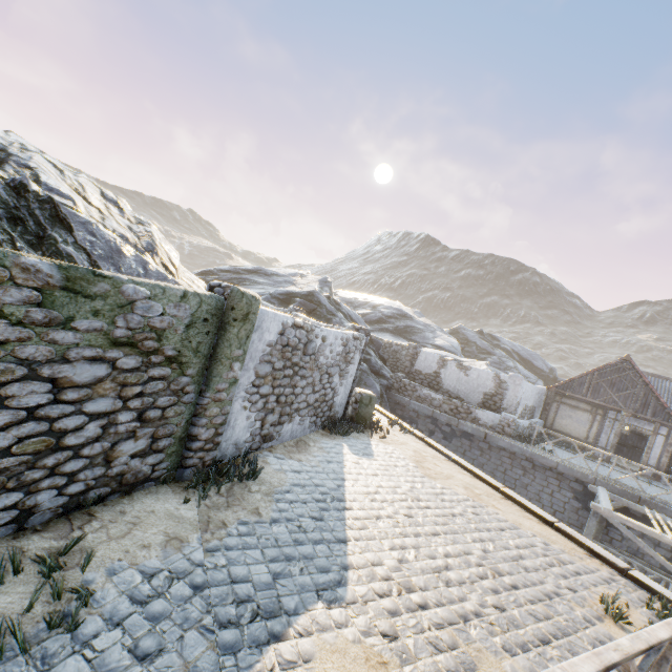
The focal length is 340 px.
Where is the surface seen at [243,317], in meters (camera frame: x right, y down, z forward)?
(-1.52, -0.30, 5.49)

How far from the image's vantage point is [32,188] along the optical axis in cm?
557

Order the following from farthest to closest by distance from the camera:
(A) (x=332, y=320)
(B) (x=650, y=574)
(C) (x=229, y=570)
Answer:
(A) (x=332, y=320) > (B) (x=650, y=574) > (C) (x=229, y=570)

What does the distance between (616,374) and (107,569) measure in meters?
23.9

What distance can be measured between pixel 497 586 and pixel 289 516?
11.0 ft

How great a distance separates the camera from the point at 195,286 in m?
13.5

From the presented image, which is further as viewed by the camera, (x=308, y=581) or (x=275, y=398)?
(x=275, y=398)

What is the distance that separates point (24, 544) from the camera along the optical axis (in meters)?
3.53

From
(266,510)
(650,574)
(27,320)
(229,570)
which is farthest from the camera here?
(650,574)

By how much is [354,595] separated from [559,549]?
5328 millimetres

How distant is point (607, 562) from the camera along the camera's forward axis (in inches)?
272

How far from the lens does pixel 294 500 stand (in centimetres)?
582

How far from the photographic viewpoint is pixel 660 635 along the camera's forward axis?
126 inches

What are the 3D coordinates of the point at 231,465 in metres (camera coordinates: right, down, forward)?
(-1.82, 2.26, 5.86)

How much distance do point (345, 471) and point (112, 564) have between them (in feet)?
15.6

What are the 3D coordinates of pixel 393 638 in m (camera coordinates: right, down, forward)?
(0.63, 3.35, 3.72)

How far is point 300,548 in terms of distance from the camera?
4.68 metres

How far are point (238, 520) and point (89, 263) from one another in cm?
483

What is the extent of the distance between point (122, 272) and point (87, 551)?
4438 millimetres

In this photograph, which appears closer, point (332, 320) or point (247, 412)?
point (247, 412)

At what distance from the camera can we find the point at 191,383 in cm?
514

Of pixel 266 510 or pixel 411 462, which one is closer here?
pixel 266 510

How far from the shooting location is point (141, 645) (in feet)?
9.59
